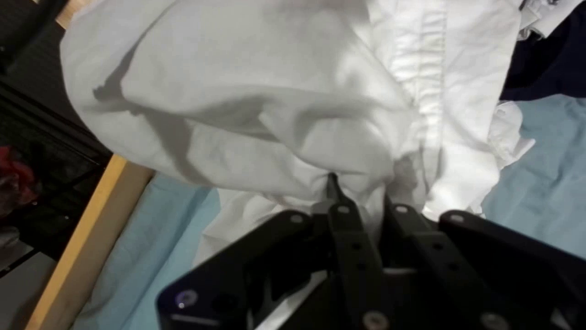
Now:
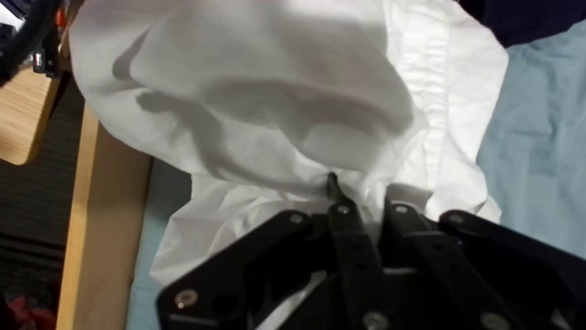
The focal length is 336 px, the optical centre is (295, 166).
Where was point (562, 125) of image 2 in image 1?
[567, 176]
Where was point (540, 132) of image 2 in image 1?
[546, 175]
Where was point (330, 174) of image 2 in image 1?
moved
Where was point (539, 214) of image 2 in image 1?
hidden
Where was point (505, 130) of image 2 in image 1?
[520, 164]
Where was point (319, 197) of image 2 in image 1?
moved
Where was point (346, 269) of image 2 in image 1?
on the gripper
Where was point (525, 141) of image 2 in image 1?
[530, 179]
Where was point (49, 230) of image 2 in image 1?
[47, 93]
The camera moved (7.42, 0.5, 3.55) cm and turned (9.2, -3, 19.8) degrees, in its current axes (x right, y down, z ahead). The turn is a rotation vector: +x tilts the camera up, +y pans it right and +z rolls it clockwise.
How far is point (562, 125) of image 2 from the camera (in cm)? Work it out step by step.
Same point in image 1: (567, 176)
Lens distortion: small
Without the rotation = (567, 176) rotated by (-9.2, 3, -19.8) degrees = (592, 131)
Parallax in x = 592 - 562 = 30 px
Pixels from centre = 592 - 295 = 297 px
Depth = (focal length * move right - pixels from centre * move ahead) / parallax = (336 * 7.42 - 297 * 3.55) / 30 = (2493.12 - 1054.35) / 30 = 1438.77 / 30 = 48.0 cm
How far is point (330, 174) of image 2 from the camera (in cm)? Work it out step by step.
Same point in image 1: it moved, so can't triangulate
Depth: about 14.9 cm
